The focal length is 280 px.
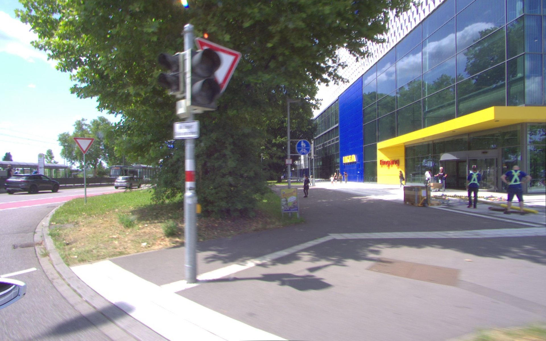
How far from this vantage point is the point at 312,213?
1330 cm

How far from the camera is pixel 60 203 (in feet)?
47.8

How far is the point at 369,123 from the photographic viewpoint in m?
52.0

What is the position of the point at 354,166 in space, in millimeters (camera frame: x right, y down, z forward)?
(12859, -1485, 44196)

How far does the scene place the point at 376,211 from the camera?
12.9m

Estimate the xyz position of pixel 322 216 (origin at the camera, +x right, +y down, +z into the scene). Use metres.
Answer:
(2.13, 1.70, 12.06)

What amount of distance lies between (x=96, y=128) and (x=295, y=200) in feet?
282

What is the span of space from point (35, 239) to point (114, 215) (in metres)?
2.44

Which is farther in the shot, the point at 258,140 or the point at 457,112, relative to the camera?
the point at 457,112

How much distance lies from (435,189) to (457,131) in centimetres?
463

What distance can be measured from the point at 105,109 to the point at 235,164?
6.02 meters

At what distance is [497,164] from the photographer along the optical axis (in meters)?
19.6

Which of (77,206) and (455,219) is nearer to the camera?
(455,219)

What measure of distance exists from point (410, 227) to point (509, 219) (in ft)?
13.6

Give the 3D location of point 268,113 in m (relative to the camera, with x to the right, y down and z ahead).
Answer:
(-0.14, -1.90, 8.91)

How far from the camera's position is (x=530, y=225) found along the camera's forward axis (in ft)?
28.7

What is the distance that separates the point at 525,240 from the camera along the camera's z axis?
6.87 m

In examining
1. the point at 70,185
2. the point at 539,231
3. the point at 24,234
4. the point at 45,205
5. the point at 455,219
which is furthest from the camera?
the point at 70,185

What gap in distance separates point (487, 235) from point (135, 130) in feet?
35.1

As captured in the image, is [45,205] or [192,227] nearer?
[192,227]

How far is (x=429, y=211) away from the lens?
1231 centimetres

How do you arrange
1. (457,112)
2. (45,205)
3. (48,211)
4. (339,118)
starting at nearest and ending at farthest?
(48,211) < (45,205) < (457,112) < (339,118)

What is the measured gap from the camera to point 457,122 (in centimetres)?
1975
